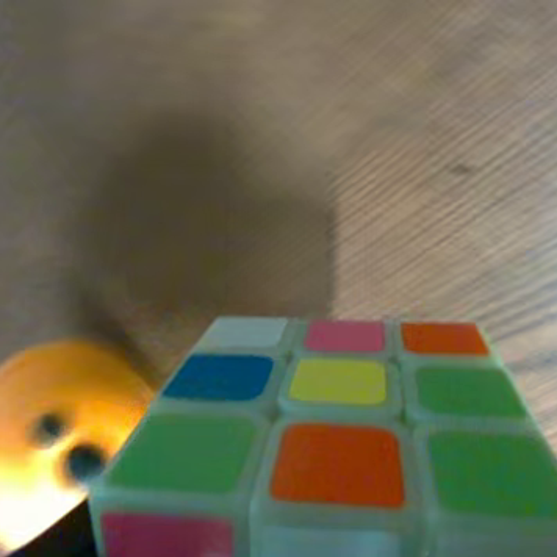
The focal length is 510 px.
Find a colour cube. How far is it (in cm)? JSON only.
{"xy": [337, 445], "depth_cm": 6.7}
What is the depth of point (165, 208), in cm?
16.8
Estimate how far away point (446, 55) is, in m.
0.135
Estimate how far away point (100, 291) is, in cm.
18.5
